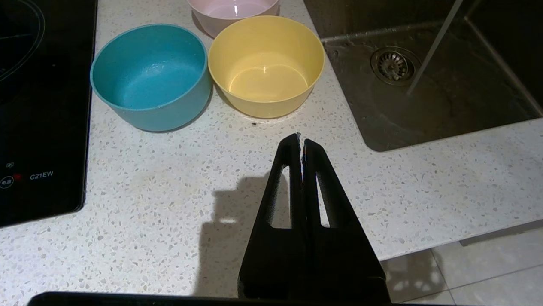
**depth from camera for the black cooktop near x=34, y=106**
32.1 cm

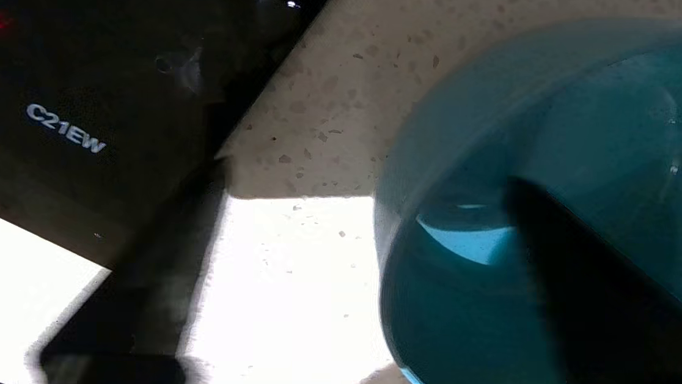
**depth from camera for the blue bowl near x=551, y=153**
14.1 cm

